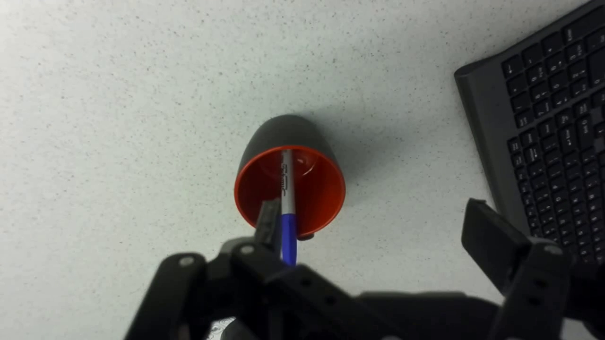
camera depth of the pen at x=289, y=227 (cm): 28.5
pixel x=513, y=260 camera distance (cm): 12.5
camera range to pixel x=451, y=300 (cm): 9.5
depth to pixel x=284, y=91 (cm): 32.1
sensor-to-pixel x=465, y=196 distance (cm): 39.4
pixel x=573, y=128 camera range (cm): 34.2
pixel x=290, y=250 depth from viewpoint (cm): 27.8
